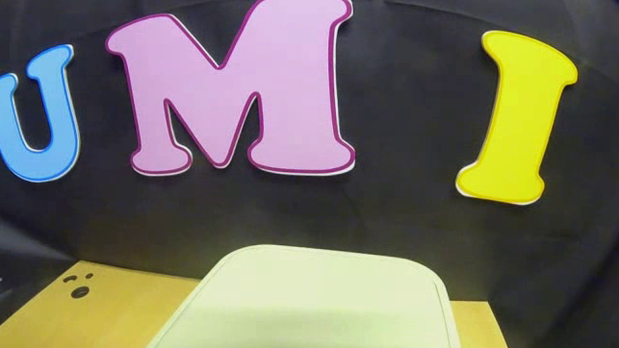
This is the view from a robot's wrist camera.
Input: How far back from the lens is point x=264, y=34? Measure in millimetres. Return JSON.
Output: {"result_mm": 356}
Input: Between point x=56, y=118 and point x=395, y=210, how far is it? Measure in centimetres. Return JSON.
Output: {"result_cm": 60.1}
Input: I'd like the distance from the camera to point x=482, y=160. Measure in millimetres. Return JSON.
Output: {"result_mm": 388}
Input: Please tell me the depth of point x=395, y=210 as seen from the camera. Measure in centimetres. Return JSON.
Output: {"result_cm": 44.9}
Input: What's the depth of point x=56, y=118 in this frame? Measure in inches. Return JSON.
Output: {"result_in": 16.2}
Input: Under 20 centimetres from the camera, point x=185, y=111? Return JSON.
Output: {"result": false}
